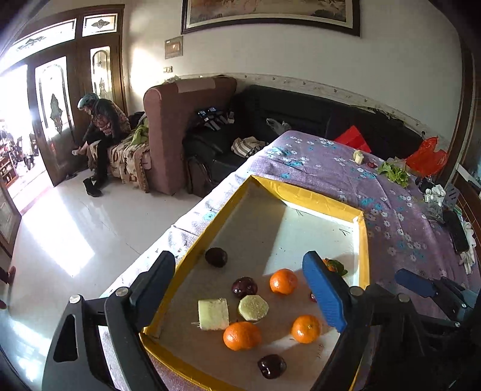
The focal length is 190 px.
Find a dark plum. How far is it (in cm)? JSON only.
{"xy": [244, 287], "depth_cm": 19.5}
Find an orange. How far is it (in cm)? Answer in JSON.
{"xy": [243, 336], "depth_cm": 14.3}
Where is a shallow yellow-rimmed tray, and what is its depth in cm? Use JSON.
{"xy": [269, 223], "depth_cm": 30.5}
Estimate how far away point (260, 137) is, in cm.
141.3
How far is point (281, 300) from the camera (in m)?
0.203
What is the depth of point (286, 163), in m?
0.474
